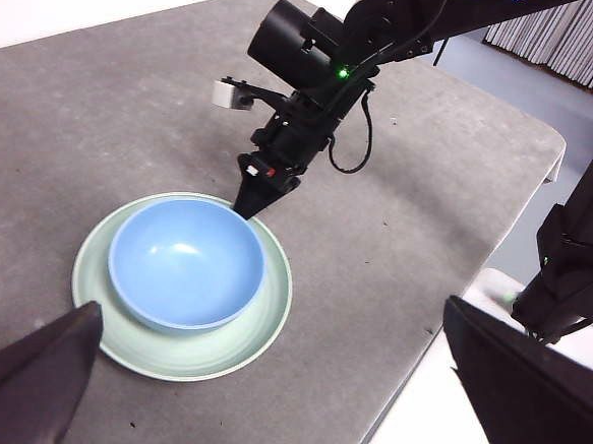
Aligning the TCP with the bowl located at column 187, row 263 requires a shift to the left.
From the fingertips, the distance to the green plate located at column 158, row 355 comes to three hundred thirty-one millimetres.
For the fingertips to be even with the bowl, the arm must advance three hundred twenty-seven millimetres.
